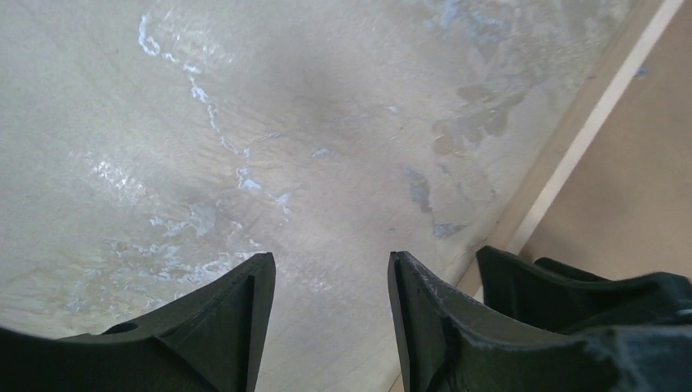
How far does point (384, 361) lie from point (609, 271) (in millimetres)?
224

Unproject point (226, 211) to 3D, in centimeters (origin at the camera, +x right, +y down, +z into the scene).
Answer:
(-7.5, 0.7, 21.1)

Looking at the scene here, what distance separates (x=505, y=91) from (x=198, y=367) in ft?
0.780

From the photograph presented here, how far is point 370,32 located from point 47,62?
16.3cm

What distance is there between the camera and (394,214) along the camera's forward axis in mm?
243

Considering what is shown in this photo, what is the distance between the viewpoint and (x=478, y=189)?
255 mm

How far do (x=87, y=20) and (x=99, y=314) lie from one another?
0.164 meters

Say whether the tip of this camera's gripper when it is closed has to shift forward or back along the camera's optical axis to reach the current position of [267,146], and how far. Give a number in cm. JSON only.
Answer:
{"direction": "forward", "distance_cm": 5.8}

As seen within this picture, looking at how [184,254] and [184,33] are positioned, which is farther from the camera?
[184,254]

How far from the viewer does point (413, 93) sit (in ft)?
0.719

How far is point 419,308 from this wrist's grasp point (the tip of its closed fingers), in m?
0.055

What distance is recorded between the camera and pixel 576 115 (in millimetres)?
257

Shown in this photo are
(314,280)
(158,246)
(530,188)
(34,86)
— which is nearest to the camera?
(34,86)

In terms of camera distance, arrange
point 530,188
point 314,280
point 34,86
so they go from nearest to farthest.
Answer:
point 34,86
point 314,280
point 530,188

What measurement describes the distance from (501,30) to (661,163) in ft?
0.654

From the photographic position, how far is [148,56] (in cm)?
17.6

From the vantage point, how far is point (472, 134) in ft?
0.784

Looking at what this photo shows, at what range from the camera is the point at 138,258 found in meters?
0.207

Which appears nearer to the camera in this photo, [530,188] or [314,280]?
[314,280]

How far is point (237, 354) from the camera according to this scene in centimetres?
9.9

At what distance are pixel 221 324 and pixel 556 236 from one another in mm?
284

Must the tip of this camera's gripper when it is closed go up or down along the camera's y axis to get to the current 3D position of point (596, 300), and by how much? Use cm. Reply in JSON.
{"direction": "down", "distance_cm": 2.2}

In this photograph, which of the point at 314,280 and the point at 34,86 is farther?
the point at 314,280

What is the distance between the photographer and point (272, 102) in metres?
0.199

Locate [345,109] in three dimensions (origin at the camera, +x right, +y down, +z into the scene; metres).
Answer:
(-0.003, -0.054, 0.211)

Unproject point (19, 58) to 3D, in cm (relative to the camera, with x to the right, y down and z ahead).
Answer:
(-15.6, -6.6, 16.3)

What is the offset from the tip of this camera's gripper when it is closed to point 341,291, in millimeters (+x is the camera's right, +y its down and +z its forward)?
(1, 41, 103)
